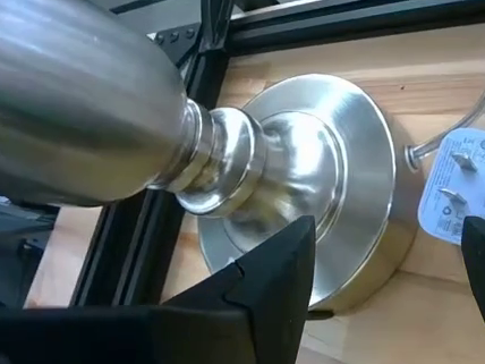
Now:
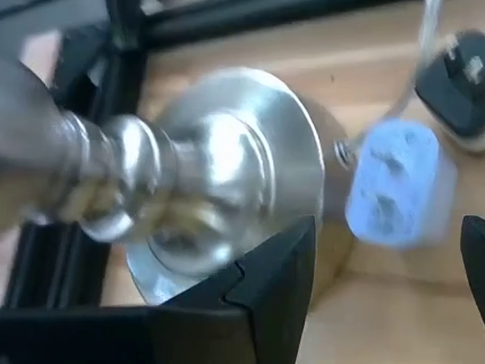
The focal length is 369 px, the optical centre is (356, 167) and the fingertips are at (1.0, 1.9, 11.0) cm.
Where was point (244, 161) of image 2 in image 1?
[322, 156]
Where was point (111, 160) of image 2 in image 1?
[216, 143]
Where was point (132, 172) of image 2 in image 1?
[230, 156]
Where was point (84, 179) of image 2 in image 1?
[195, 157]
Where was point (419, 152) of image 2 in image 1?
out of view
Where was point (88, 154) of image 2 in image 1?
[201, 136]
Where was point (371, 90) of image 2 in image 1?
[441, 100]
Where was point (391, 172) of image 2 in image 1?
[464, 175]
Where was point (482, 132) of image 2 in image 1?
out of view
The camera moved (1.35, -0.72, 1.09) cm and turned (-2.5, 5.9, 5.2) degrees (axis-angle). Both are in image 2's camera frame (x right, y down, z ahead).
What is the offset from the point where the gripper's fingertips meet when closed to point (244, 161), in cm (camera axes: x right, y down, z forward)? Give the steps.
Same point in image 1: (322, 156)
Lens distortion: small
Without the rotation = (322, 156) rotated by (2.5, -5.9, -5.2) degrees = (281, 145)
Disparity in x = 281 - 244 = 37 px
Pixels from centre = 281 - 356 = -75 px
Depth = (focal length * move right - pixels from centre * move ahead) / disparity = (369 * 1.35 - (-75) * 1.09) / 37 = (498.15 - (-81.75)) / 37 = 579.9 / 37 = 15.7 cm
Right of the camera = (x - centre x) * depth / focal length = (244 - 356) * 15.7 / 369 = -4.8 cm
Down from the camera = (y - centre y) * depth / focal length = (161 - 167) * 15.7 / 369 = -0.3 cm
Offset = (right, down, depth) - fingertips = (-4.8, -0.3, 15.7) - (1.0, 1.9, 11.0) = (-5.8, -2.2, 4.7) cm
Is that point where the fingertips would close? no
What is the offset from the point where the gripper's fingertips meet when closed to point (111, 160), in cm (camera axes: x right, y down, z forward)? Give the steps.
Same point in image 1: (216, 143)
Lens distortion: small
Without the rotation = (216, 143) rotated by (2.5, -5.9, -5.2) degrees = (168, 141)
Disparity in x = 168 - 111 = 57 px
Pixels from centre = 168 - 356 = -188 px
Depth = (focal length * move right - pixels from centre * move ahead) / disparity = (369 * 1.35 - (-188) * 1.09) / 57 = (498.15 - (-204.92)) / 57 = 703.07 / 57 = 12.3 cm
Right of the camera = (x - centre x) * depth / focal length = (111 - 356) * 12.3 / 369 = -8.2 cm
Down from the camera = (y - centre y) * depth / focal length = (160 - 167) * 12.3 / 369 = -0.2 cm
Offset = (right, down, depth) - fingertips = (-8.2, -0.2, 12.3) - (1.0, 1.9, 11.0) = (-9.2, -2.1, 1.3) cm
Is that point where the fingertips would close? no
